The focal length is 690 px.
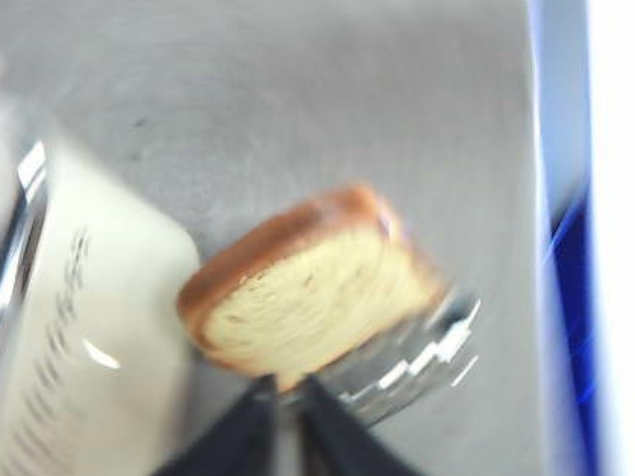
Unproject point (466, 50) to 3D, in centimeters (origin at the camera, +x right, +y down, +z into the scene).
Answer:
(9.0, -11.4, 42.8)

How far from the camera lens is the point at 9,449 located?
25.5 cm

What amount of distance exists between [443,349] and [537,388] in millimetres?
51

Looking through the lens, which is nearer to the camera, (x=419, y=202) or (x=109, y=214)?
(x=109, y=214)

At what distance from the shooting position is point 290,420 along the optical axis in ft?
1.29

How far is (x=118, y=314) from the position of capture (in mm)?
320

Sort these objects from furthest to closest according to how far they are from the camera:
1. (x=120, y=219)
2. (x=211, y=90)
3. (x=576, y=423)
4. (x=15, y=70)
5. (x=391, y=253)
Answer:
(x=15, y=70) > (x=211, y=90) > (x=576, y=423) > (x=120, y=219) > (x=391, y=253)

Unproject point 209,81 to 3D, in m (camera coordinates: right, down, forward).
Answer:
(-0.073, -0.106, 0.464)

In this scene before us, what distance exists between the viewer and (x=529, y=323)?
0.38 m

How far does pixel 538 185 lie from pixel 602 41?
0.301 feet

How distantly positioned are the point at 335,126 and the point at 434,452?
0.663ft

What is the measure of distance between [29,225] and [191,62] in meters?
0.24

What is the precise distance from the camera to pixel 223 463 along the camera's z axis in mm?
93

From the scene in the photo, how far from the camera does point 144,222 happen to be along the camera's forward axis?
0.35 meters

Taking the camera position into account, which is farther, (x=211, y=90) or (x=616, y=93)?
(x=211, y=90)

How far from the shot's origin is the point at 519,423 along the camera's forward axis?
362 mm

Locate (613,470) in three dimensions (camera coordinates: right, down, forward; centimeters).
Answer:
(14.6, 11.6, 34.7)

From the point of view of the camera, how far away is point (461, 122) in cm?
41.5

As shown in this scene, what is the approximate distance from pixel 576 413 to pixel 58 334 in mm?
257

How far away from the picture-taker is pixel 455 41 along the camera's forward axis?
43.1 cm

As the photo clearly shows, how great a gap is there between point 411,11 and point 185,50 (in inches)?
6.06

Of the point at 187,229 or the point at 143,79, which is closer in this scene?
the point at 187,229

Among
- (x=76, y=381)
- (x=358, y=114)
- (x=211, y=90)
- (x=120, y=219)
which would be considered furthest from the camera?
(x=211, y=90)
